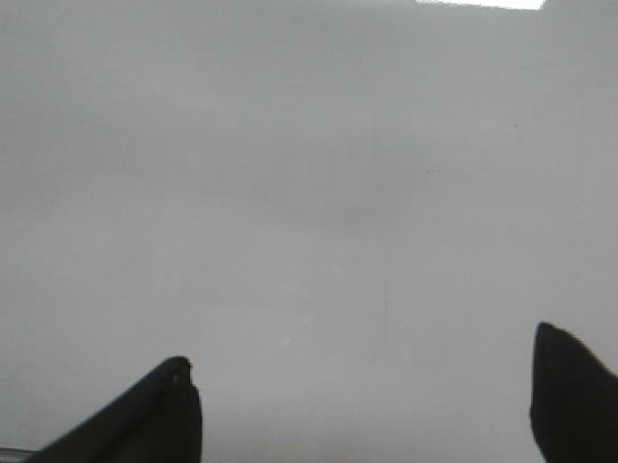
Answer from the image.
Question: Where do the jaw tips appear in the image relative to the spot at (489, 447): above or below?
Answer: The jaw tips appear above the spot at (489, 447) in the image.

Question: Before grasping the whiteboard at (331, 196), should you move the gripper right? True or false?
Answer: False.

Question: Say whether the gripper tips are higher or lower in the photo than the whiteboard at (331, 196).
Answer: In the photo, the gripper tips appear lower than the whiteboard at (331, 196).

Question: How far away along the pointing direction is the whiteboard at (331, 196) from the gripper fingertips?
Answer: 22.7 cm more.

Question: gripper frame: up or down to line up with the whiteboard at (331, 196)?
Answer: Go down.

